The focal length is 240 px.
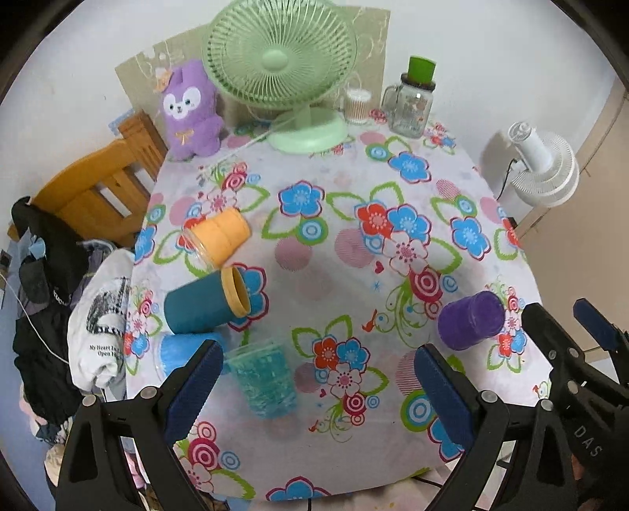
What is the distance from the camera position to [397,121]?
422mm

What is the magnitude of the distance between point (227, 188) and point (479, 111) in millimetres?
750

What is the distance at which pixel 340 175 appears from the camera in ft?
1.314

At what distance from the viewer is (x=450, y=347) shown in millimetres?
269

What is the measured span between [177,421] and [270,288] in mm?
263

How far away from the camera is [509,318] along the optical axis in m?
0.284

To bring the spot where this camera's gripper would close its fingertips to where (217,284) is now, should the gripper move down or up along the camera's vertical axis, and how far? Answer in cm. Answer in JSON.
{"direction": "up", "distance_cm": 2.2}

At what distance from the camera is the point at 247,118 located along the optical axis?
48.7 centimetres

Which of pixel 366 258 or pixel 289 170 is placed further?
pixel 289 170

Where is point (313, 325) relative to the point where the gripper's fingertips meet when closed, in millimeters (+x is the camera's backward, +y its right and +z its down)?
(-170, -4, 31)

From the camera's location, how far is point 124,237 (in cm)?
68.0

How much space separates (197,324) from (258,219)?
0.188 meters

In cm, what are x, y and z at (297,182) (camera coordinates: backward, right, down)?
(-39.7, -3.4, -15.8)

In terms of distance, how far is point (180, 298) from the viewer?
0.871ft

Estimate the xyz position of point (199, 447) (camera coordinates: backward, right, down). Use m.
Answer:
(-0.235, -0.158, 0.233)

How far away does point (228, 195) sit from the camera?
0.395 metres

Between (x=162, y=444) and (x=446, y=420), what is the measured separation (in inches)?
3.88

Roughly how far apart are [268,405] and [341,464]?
127 millimetres

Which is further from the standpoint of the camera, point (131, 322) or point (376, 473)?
point (131, 322)

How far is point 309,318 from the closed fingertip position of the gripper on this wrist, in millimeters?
176

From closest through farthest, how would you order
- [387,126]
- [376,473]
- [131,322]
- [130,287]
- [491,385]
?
1. [376,473]
2. [491,385]
3. [131,322]
4. [130,287]
5. [387,126]

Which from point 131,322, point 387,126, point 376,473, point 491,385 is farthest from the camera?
point 387,126

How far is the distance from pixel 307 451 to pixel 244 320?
189 mm

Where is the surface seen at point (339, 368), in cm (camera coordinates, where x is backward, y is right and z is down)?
(-27.8, 2.8, 11.5)

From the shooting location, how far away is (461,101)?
46.4 centimetres

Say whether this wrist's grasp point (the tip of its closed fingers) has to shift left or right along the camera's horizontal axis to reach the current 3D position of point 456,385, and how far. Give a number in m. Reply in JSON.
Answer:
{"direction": "right", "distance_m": 0.053}

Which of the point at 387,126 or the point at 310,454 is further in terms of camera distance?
the point at 387,126
